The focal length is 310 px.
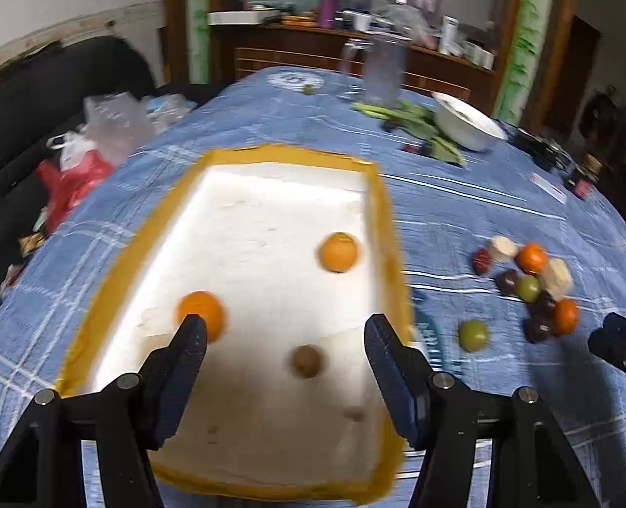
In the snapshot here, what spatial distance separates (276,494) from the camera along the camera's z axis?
0.11 m

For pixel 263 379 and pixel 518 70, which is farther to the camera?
pixel 518 70

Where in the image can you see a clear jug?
(380, 70)

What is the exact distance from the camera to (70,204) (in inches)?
20.19

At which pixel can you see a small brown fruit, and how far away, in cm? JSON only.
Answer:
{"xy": [306, 360], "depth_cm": 19.2}

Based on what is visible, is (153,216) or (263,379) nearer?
(263,379)

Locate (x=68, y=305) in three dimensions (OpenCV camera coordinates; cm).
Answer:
(-18.4, 4.2, 17.7)

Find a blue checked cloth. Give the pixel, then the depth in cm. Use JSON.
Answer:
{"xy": [463, 212], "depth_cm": 33.4}

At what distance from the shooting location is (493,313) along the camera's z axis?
9.38 inches

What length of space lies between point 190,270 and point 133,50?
123.0 cm

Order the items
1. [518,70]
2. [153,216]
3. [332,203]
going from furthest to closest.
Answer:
[518,70] > [332,203] > [153,216]

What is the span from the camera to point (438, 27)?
3.050 ft

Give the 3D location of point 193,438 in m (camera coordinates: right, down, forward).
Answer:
(-0.067, 0.109, 0.146)

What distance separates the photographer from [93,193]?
272 millimetres

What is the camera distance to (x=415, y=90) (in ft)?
3.38

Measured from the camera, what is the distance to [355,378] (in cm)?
18.9

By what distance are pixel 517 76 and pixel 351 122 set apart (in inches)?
46.12

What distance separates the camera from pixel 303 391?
0.589ft

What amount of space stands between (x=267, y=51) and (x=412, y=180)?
105.1cm

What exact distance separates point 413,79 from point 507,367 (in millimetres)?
1129
